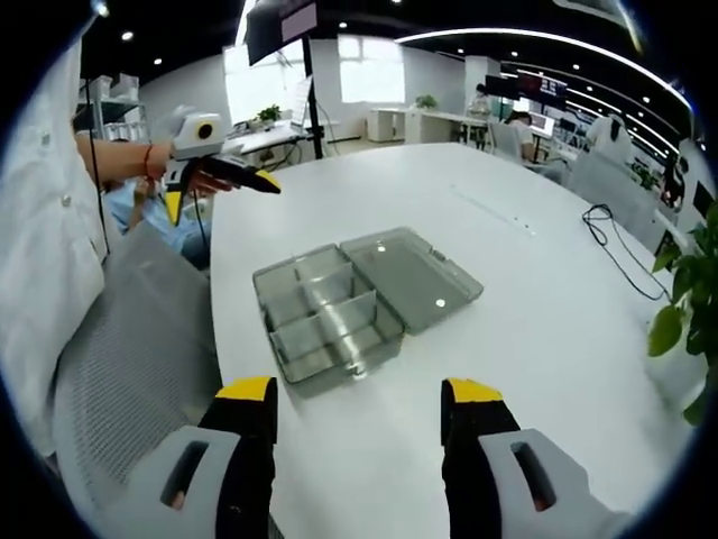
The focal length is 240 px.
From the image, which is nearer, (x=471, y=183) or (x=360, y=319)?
(x=360, y=319)

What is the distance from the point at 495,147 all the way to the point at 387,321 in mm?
2167

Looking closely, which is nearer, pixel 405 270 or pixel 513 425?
pixel 513 425

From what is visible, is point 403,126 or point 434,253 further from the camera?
point 403,126

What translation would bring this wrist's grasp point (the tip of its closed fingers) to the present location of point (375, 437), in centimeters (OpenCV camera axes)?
(1.0, 8.1, 4.7)

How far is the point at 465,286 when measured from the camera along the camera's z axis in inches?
10.54

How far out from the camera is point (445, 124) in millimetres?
3344

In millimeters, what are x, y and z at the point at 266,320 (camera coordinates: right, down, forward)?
(-96, 47, 227)

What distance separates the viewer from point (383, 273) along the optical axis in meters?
0.293

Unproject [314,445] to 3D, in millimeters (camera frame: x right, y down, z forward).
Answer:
(-40, 151, 168)

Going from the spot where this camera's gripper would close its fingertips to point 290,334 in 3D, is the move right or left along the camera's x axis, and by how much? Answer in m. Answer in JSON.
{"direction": "left", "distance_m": 0.069}

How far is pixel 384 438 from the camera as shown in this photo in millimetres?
171

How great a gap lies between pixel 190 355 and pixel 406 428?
0.867ft

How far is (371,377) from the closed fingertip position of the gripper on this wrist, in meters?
0.102

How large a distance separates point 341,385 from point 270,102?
5057 mm

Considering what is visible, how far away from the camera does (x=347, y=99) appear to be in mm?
3997

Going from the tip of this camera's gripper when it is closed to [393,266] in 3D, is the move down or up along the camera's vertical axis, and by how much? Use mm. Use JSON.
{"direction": "up", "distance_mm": 72}

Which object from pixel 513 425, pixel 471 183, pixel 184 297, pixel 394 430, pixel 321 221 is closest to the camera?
pixel 513 425

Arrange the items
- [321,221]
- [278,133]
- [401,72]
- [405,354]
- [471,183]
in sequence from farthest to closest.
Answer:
[401,72] > [278,133] > [471,183] > [321,221] > [405,354]

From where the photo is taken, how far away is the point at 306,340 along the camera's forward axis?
0.755 ft

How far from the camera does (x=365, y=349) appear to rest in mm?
242

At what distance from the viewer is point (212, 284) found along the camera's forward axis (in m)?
0.332

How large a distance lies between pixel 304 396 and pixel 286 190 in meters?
0.550

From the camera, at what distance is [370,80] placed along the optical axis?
3862 mm

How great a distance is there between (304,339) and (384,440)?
124 mm

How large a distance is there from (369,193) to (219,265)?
0.368 metres

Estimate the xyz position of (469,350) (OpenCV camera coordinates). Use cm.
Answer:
(12.0, 8.3, 23.0)
